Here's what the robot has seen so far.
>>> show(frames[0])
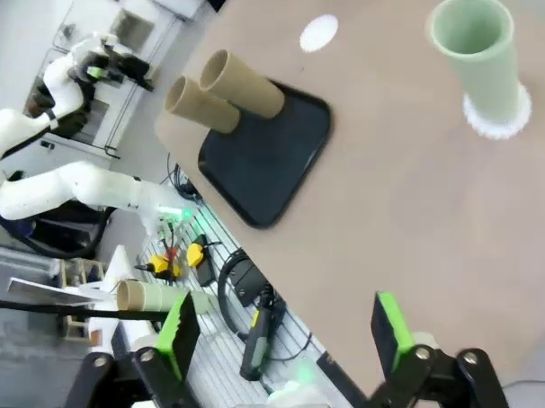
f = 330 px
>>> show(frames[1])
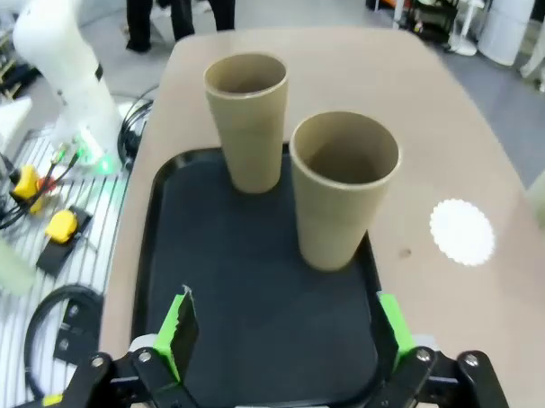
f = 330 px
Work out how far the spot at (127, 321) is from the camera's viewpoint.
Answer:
Its depth is about 31.9 centimeters.
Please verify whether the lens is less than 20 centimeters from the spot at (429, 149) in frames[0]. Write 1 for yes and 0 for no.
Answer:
0
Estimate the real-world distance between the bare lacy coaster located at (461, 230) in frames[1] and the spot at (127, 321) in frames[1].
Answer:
Straight line: 41.9 centimeters.
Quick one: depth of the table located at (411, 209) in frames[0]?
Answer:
The camera is 40.7 centimeters from the table located at (411, 209) in frames[0].
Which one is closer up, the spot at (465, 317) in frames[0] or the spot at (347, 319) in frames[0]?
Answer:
The spot at (465, 317) in frames[0] is the nearer one.
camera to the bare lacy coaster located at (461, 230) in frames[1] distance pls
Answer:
About 36.9 centimeters from the camera.
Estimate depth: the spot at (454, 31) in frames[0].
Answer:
I'd estimate 27.6 centimeters.
